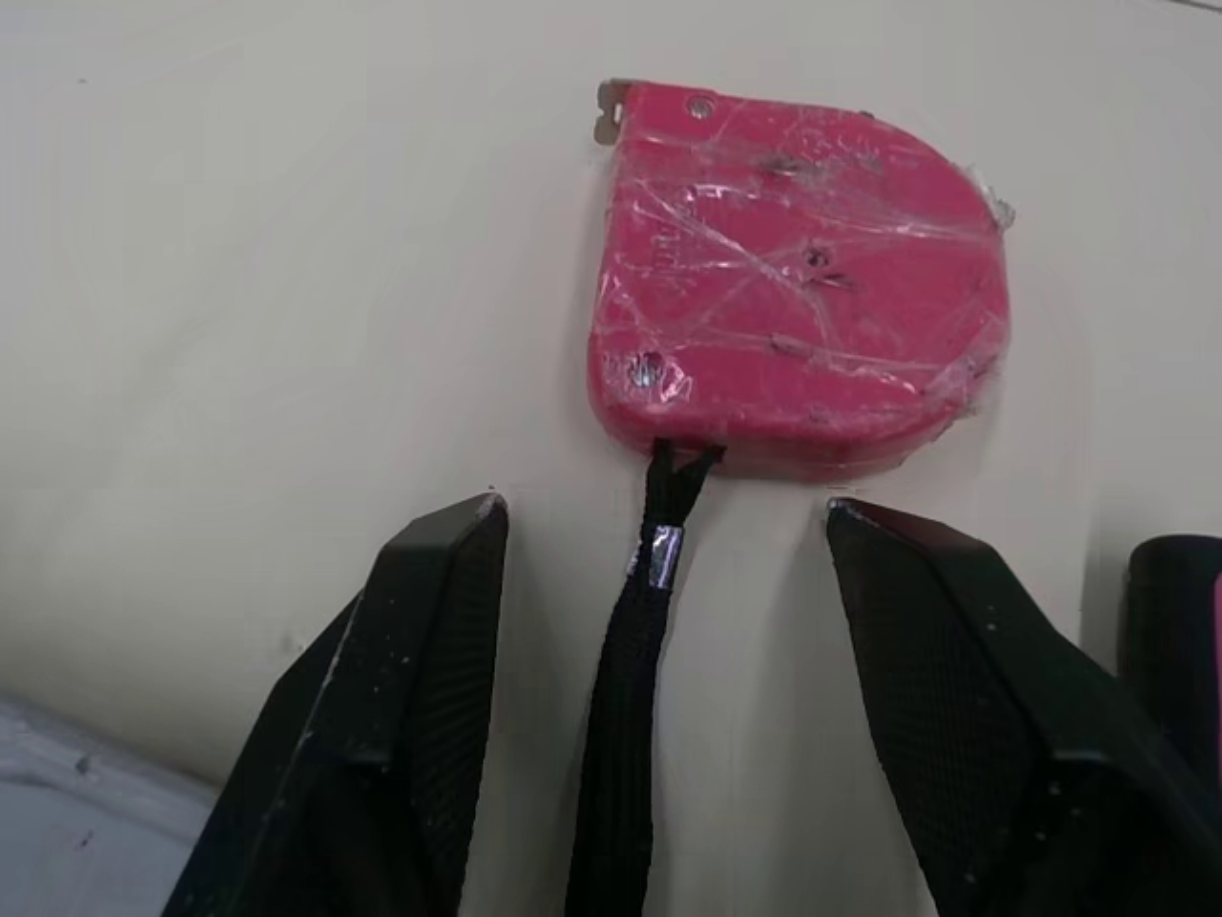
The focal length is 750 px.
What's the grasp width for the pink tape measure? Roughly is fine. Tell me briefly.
About 58 mm across.
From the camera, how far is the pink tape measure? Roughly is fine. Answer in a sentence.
The pink tape measure sits about 105 mm away.
